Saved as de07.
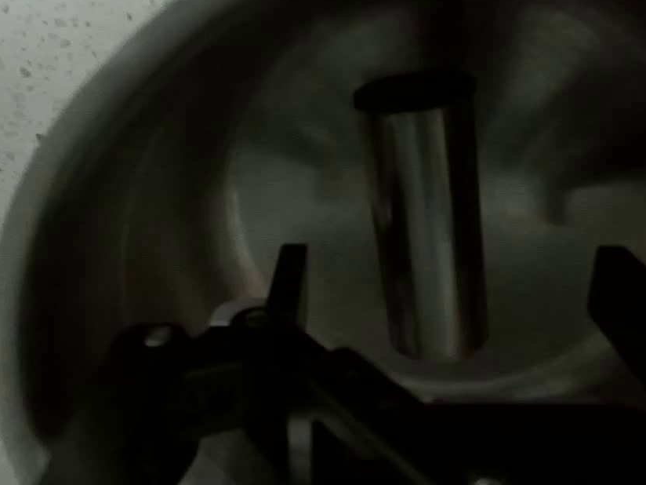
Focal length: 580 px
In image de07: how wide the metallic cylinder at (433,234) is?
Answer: 0.030 m
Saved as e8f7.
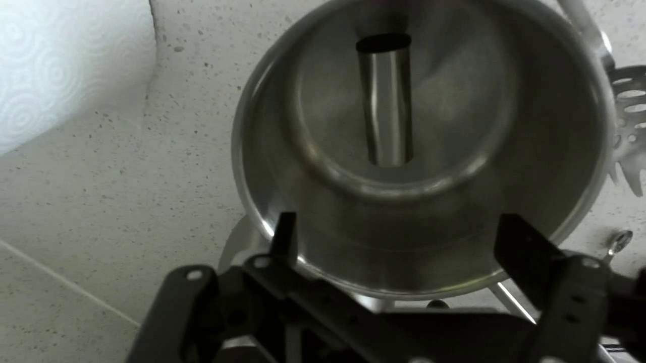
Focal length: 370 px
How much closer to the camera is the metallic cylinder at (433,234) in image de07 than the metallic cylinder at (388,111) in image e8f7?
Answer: 0.075 m
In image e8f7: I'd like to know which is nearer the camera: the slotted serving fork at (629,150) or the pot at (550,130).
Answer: The pot
